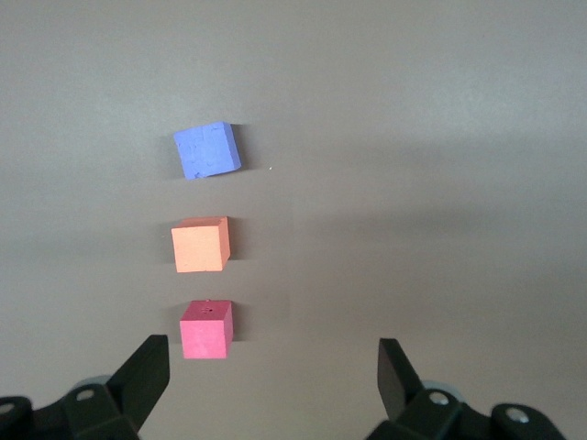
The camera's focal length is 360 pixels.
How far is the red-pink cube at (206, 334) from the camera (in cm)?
50.9
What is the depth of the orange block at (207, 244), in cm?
46.9
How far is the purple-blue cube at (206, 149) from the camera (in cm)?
42.5
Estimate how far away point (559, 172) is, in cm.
49.7
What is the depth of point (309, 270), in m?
0.53
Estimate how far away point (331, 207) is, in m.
0.51
